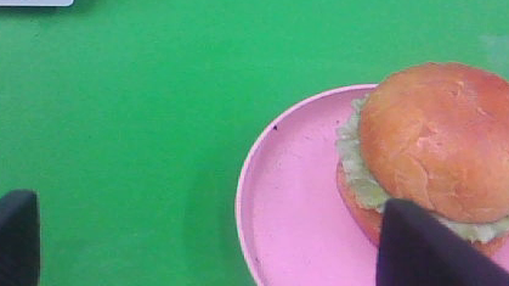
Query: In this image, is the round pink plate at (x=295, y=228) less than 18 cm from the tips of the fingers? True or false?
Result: False
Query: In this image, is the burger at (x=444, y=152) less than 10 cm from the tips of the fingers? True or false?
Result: False
